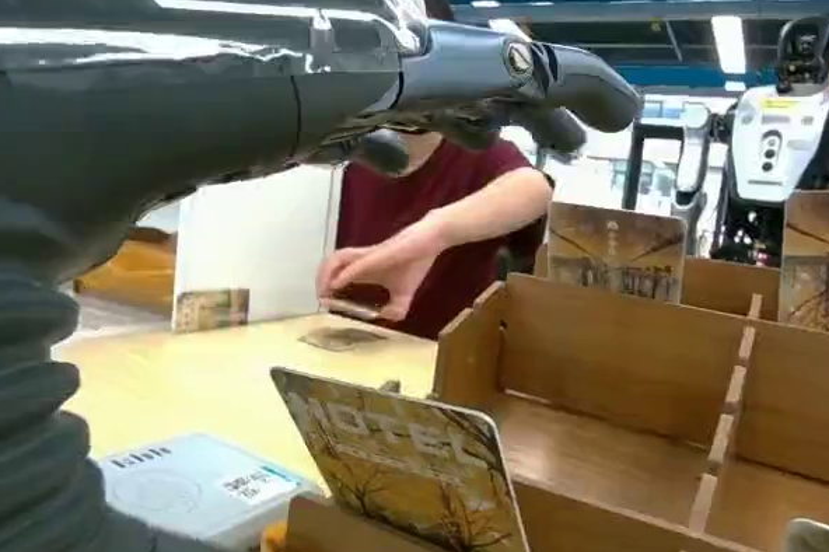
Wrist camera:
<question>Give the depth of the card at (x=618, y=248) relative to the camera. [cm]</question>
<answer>22.3</answer>
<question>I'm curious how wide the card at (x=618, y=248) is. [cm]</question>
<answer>3.1</answer>
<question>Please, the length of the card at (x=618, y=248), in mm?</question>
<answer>51</answer>
